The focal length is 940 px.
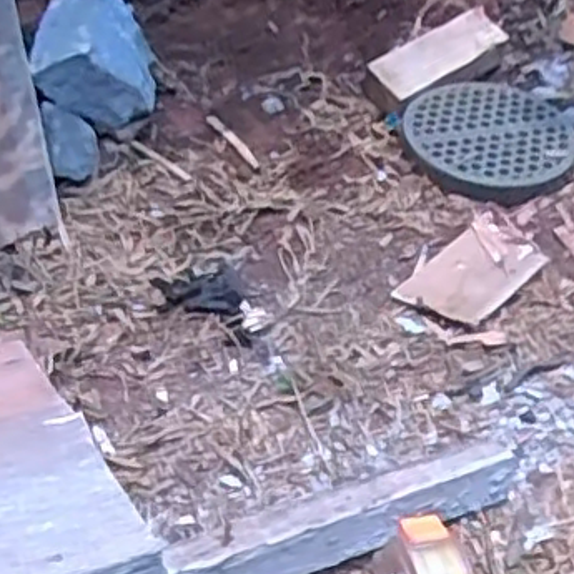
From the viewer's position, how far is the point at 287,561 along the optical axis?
21.76 inches

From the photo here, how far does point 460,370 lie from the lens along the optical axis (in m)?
0.72

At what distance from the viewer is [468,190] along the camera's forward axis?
90.1cm

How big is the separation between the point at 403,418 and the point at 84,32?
0.46 m

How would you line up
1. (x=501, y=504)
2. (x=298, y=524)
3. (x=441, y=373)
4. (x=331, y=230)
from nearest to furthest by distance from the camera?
1. (x=298, y=524)
2. (x=501, y=504)
3. (x=441, y=373)
4. (x=331, y=230)

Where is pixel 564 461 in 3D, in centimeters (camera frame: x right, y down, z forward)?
(19.8, 12.6, 66.8)

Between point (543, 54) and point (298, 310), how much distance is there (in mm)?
505

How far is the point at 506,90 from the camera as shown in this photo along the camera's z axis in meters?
1.00

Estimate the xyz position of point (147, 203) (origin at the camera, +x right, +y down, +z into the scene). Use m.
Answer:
(-0.124, -0.071, 0.843)

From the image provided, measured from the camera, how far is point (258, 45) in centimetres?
105.2

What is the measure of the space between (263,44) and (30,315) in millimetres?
452

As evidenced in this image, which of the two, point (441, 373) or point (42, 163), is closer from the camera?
point (441, 373)

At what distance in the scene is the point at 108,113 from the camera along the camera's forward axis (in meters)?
0.91

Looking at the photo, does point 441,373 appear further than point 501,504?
Yes

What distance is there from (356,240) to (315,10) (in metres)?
0.36

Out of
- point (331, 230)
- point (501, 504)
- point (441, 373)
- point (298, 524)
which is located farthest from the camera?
point (331, 230)

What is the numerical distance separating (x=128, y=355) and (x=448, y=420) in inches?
9.66

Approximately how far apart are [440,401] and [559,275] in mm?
189

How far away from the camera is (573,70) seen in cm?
105.6

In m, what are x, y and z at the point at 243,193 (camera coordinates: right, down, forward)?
(-0.039, -0.081, 0.861)

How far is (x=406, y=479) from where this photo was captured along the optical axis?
1.956 ft

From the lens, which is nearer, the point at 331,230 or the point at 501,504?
the point at 501,504

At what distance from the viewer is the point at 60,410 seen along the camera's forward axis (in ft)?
1.94
